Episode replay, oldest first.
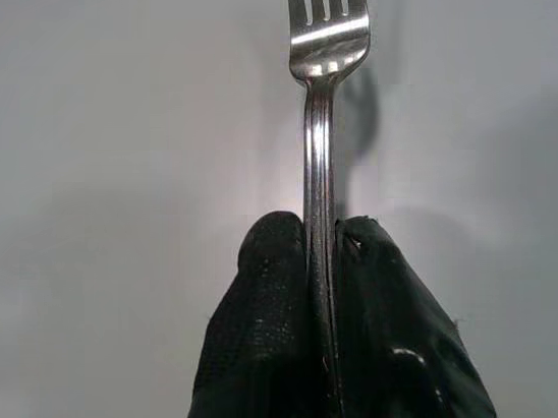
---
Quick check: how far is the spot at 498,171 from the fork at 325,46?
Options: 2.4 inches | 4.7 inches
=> 2.4 inches
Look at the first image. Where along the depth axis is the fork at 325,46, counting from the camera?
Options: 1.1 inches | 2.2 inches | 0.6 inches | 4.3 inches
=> 4.3 inches
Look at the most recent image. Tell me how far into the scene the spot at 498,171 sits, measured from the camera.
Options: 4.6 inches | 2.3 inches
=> 4.6 inches
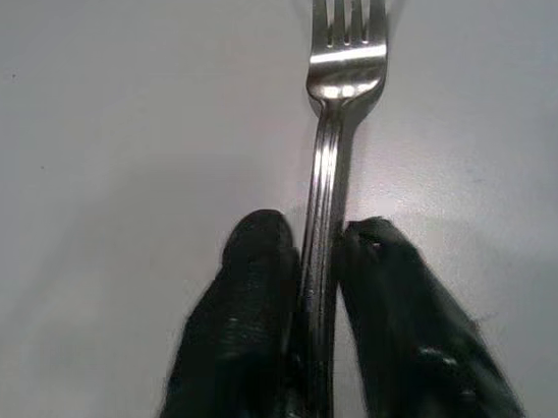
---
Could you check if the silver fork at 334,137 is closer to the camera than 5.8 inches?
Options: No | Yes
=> Yes
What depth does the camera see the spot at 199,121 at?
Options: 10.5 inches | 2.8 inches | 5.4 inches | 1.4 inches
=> 5.4 inches
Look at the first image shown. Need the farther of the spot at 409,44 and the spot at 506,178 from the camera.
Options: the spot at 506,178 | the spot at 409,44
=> the spot at 409,44
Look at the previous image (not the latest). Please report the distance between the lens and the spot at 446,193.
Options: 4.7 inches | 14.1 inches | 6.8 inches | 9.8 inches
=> 4.7 inches
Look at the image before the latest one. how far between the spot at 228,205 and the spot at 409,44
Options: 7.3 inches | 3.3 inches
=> 3.3 inches
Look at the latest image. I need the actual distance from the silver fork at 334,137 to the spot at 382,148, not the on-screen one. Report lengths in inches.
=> 0.5 inches
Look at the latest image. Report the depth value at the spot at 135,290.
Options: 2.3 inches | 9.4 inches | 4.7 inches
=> 4.7 inches
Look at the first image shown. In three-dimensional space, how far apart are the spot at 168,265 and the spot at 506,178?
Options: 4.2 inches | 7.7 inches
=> 4.2 inches
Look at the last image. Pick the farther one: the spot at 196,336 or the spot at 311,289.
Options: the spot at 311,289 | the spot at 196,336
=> the spot at 311,289
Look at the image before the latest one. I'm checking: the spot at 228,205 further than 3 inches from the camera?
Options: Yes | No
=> Yes
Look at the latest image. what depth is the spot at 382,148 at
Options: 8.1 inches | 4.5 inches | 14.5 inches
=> 4.5 inches
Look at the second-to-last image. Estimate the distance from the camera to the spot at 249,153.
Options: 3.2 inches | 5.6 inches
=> 5.6 inches
